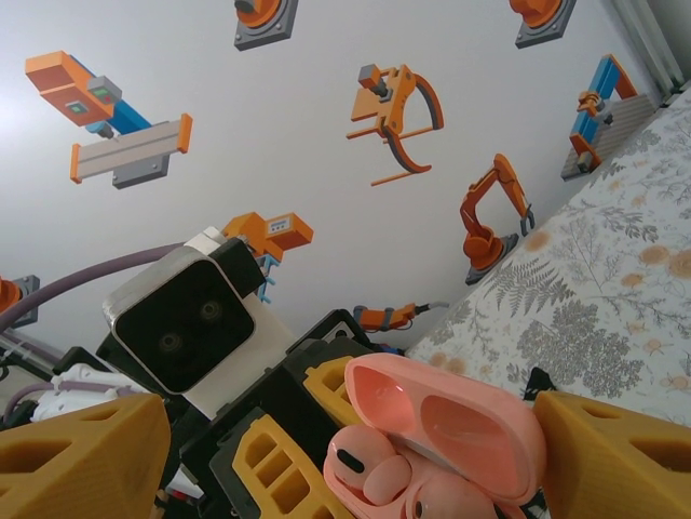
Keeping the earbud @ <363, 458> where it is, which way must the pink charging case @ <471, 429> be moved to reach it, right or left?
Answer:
Left.
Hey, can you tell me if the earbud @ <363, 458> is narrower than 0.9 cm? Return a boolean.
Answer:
False
